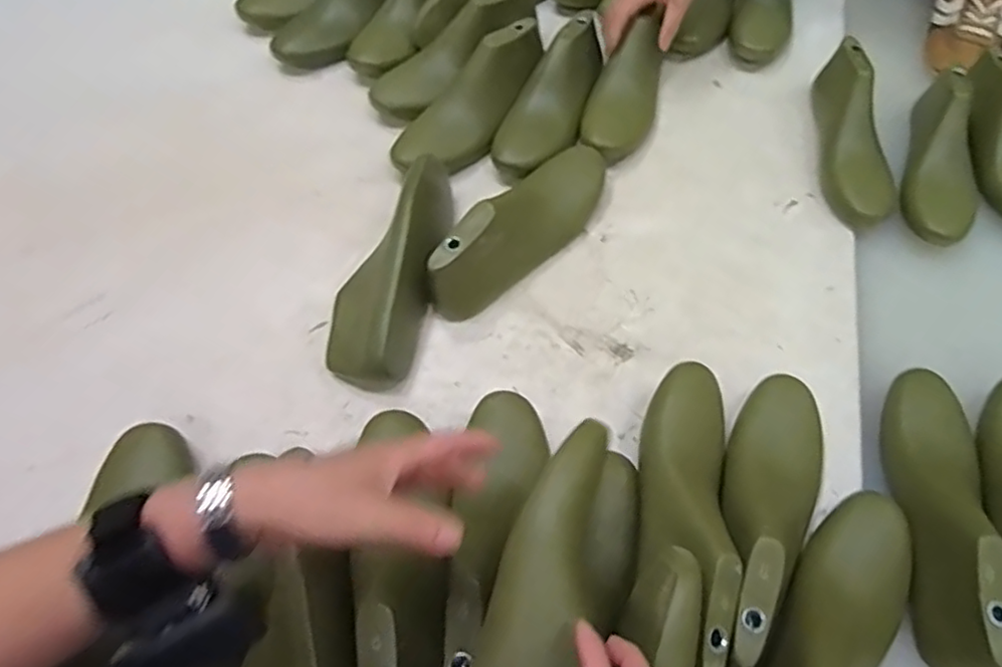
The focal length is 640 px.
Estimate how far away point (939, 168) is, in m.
0.702
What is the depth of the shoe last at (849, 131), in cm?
74.6
